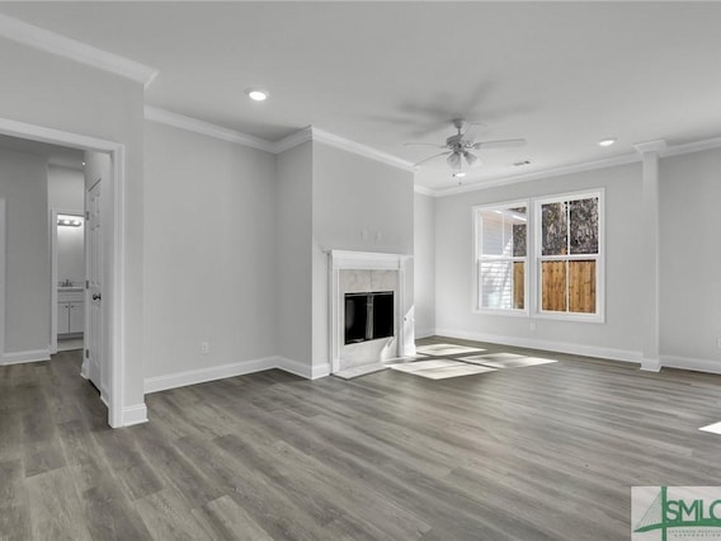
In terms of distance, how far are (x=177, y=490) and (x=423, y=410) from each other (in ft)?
6.60

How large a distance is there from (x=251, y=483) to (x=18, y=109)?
110 inches

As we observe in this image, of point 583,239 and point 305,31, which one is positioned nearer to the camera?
point 305,31

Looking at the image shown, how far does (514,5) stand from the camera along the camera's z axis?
96.5 inches

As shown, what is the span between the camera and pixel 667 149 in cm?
525

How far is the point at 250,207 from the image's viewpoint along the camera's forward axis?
4.78 m

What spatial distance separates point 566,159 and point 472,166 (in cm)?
208

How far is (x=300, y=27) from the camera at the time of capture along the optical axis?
2665 mm

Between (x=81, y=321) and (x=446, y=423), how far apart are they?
6737 millimetres

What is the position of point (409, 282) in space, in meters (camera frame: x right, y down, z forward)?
(0.73, 0.18, 6.10)

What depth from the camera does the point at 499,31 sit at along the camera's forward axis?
2.72 metres

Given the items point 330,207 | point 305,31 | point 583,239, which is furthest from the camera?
point 583,239

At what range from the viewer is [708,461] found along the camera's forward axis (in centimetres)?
257

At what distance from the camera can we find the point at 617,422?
3.25 metres

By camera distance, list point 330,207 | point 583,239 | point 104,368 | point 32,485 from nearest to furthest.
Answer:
point 32,485, point 104,368, point 330,207, point 583,239

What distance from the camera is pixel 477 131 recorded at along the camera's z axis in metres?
4.59

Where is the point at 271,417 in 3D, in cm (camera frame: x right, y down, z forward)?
(-73, 120, 331)

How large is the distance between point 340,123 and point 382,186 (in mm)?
1320

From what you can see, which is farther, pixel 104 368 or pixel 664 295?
pixel 664 295

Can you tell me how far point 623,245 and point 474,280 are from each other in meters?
2.28

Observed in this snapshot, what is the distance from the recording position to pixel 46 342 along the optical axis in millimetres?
5404

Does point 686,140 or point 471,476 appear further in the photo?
point 686,140

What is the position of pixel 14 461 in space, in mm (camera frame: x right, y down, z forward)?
(-2150, 1188, 2498)
